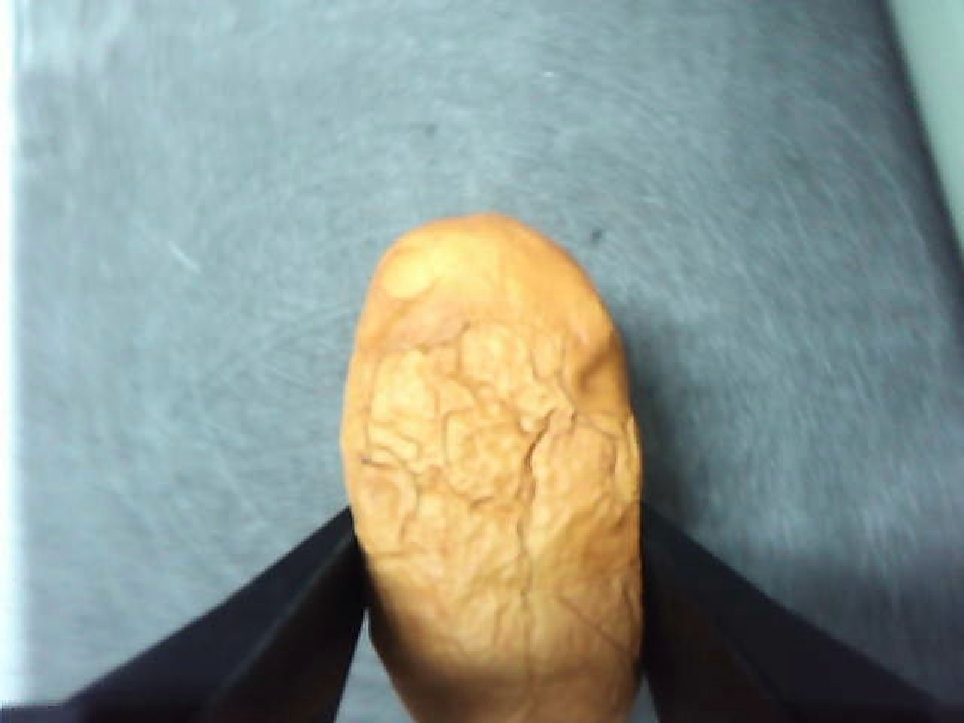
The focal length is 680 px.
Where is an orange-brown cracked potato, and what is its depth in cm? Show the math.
Position in the image: (490, 448)
Edge pixels: (345, 469), (639, 469)
Span in the image = 639 − 345 = 294 px
Real span ≈ 4.4 cm
Distance = focal length × real span ÷ span in the image = 680 × 4.4 ÷ 294 = 10.2 cm
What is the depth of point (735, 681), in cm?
7.4
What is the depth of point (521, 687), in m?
0.092
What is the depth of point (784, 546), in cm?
14.5
